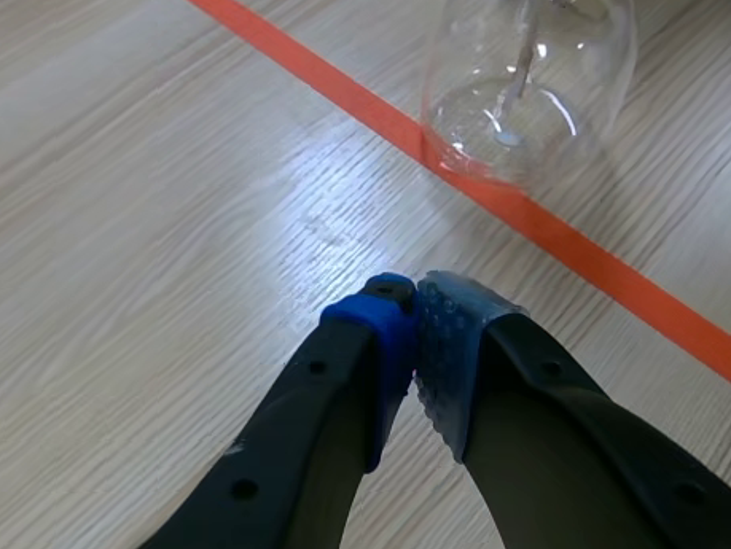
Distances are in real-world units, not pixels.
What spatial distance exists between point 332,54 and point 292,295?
155mm

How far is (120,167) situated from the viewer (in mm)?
321

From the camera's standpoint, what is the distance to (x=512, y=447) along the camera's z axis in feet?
0.29

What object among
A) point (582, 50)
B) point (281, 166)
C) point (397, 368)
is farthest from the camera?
point (281, 166)

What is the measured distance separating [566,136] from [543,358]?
0.753 feet

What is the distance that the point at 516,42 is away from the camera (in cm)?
25.6

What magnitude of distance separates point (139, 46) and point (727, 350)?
1.136 feet

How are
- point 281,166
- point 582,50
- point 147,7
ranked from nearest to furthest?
point 582,50 → point 281,166 → point 147,7

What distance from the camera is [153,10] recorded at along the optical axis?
378mm

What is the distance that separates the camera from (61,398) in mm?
264

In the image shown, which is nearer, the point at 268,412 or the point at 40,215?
the point at 268,412

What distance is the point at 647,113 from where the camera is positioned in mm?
337

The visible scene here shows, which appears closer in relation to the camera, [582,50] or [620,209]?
[582,50]

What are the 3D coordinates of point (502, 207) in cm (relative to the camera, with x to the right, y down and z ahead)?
(6.7, -3.3, 30.7)

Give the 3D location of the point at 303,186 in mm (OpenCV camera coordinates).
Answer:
(-31, -44, 315)

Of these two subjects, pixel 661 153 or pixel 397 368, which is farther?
pixel 661 153

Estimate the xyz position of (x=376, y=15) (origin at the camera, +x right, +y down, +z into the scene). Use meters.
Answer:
(0.007, -0.156, 0.375)

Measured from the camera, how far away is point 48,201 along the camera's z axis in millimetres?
311

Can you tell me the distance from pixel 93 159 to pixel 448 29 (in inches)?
7.49

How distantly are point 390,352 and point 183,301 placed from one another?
7.91 inches

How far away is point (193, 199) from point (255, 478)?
0.26m

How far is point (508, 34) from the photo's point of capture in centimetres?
25.5

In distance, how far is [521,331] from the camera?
0.303 ft
